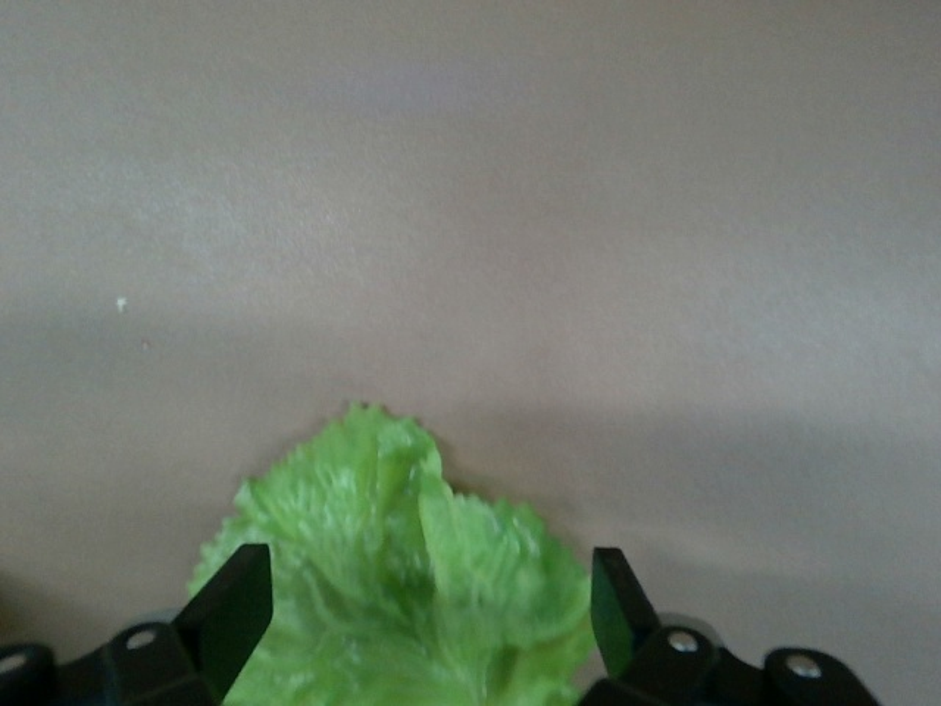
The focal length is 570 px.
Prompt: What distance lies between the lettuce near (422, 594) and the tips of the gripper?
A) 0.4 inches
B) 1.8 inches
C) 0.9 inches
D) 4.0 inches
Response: A)

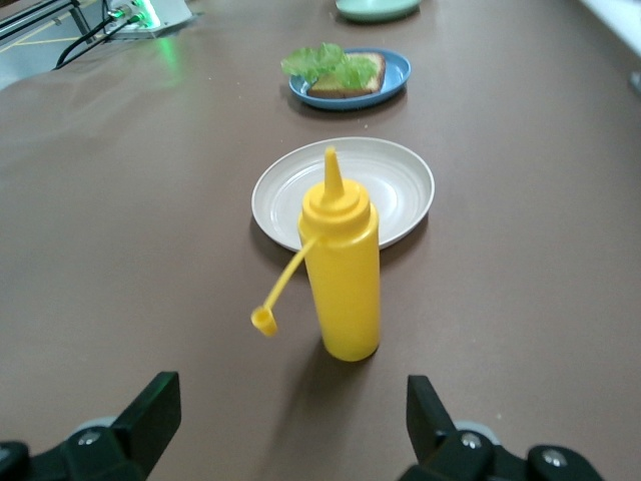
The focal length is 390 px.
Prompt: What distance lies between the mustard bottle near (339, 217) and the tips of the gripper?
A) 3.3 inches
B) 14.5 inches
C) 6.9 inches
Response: A)

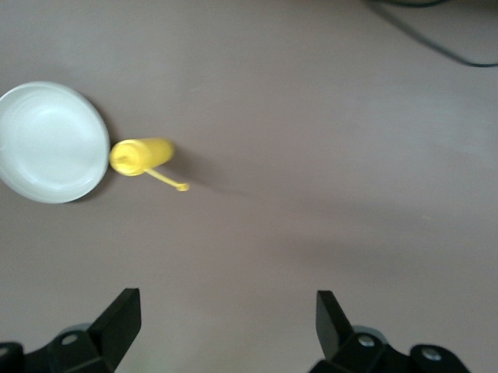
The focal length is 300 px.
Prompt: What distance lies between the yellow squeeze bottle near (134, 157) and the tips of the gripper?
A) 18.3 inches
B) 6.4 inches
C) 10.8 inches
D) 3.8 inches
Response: C)

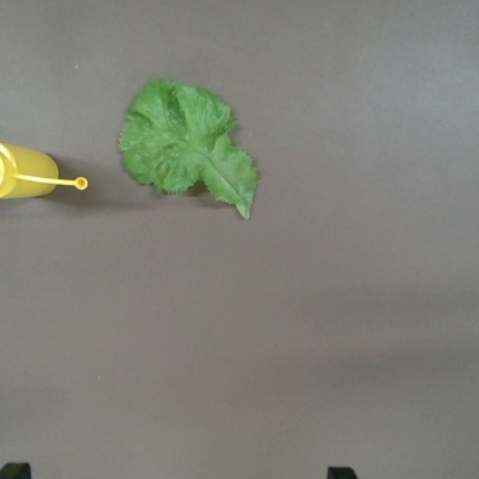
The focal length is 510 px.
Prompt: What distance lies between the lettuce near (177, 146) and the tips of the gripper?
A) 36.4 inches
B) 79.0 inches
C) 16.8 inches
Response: C)

